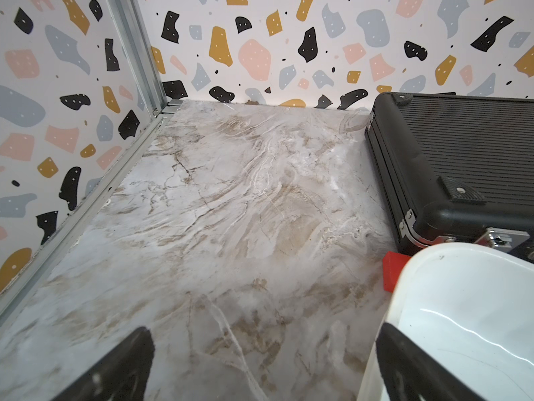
**Question:** State whether the red block appears left or right of the gripper. Answer in a sentence.
**Answer:** For the red block, it's right.

**Question:** How far forward until the jaws are level with the red block? Round it. Tell me briefly.
**Answer:** Around 0.08 meters forward.

